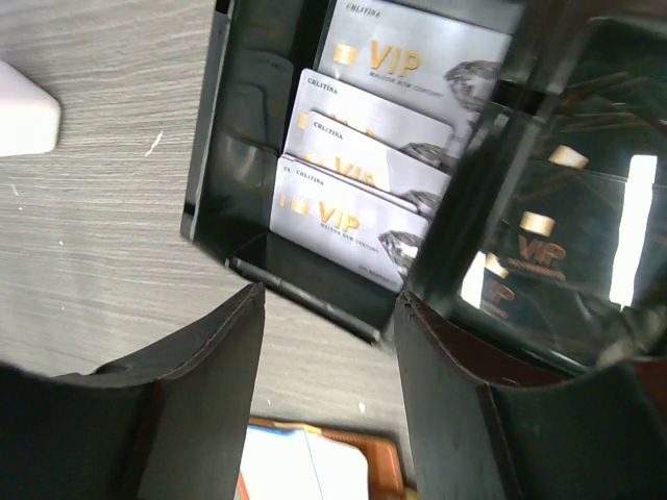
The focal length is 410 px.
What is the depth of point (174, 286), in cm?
32.6
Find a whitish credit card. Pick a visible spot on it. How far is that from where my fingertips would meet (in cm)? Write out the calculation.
Where the fingertips would meet: at (327, 299), depth ≈ 14.9 cm
Whitish credit card: at (335, 146), depth ≈ 22.4 cm
Forward = object depth - fingertip depth = 22.4 - 14.9 = 7.5 cm
Right of the fingertips ≈ 0.3 cm
Down from the fingertips ≈ -7.5 cm
Total distance = √(forward² + right² + down²) = √(7.5² + 0.3² + (-7.5)²) = 10.6 cm
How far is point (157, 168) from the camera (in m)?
0.296
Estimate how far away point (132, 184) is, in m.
0.311
